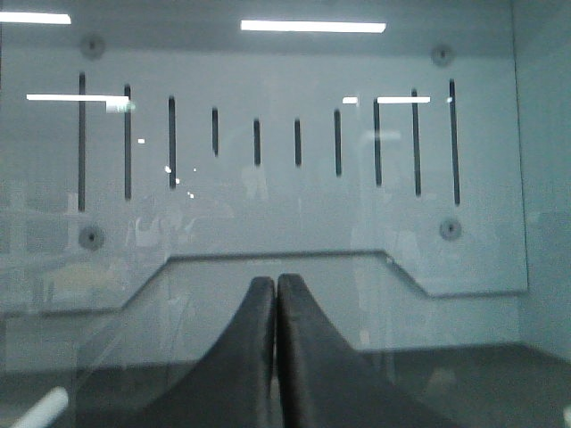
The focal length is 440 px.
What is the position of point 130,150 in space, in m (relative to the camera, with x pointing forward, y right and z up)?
(1.020, -0.336, 0.102)

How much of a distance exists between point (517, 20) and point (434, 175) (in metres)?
0.482

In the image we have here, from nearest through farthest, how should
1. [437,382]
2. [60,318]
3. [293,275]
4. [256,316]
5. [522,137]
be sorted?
1. [256,316]
2. [293,275]
3. [437,382]
4. [60,318]
5. [522,137]

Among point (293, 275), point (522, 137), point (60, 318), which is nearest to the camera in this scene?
point (293, 275)

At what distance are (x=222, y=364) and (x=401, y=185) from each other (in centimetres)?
105.8

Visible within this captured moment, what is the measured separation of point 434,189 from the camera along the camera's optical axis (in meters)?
1.093

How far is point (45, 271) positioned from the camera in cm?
98.4

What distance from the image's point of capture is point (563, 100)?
1.031 m

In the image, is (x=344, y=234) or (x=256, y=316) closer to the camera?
(x=256, y=316)

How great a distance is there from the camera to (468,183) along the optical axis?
3.626 feet

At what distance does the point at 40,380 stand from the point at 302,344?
983 mm

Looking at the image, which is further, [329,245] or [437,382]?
[329,245]

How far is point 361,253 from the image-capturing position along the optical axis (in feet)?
3.531

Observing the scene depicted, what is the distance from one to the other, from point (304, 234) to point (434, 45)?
0.588 m

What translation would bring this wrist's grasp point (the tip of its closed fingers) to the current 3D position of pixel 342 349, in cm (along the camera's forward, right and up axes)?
(-4.0, 1.2, 0.2)

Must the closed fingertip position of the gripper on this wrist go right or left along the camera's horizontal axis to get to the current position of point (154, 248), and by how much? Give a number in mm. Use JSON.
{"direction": "left", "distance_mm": 278}

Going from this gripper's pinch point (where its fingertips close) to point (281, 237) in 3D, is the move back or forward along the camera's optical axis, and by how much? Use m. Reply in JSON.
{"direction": "forward", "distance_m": 0.919}

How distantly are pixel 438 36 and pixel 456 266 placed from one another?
585mm

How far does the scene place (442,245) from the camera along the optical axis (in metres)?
1.083

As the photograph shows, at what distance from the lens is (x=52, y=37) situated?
1023mm

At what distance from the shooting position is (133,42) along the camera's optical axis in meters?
1.038

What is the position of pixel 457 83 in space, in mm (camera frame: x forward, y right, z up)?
(1127, 462, 283)

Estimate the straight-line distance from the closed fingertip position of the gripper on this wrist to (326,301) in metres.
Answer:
0.979

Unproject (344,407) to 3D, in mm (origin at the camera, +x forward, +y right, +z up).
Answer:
(61, 10, -30)

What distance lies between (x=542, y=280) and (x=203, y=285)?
81.7cm

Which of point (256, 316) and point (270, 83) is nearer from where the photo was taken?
point (256, 316)

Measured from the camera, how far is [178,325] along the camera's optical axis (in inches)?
40.46
